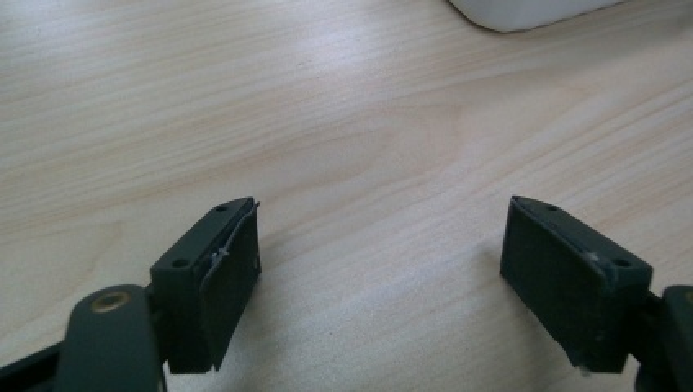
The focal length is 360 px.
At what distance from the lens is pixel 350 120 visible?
136mm

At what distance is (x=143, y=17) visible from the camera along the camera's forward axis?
17.0 centimetres

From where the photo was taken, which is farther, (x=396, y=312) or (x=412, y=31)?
(x=412, y=31)

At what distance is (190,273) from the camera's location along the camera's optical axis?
0.206 feet

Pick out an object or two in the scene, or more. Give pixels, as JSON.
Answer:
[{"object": "white plastic caddy", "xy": [523, 8]}]

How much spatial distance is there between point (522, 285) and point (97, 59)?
0.611 ft

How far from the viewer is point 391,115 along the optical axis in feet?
0.449

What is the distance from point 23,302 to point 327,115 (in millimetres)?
113

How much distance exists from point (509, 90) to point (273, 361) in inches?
5.15

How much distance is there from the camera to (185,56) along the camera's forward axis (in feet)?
0.508

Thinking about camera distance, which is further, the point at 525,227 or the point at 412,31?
the point at 412,31

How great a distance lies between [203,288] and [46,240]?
0.277 ft

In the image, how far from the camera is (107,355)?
5.0cm

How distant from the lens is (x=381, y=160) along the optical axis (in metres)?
0.126

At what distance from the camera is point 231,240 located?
7.7 centimetres

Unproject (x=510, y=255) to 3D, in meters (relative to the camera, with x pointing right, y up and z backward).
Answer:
(0.041, -0.015, -0.088)

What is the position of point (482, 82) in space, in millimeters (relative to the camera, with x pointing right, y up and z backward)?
(56, 47, -145)
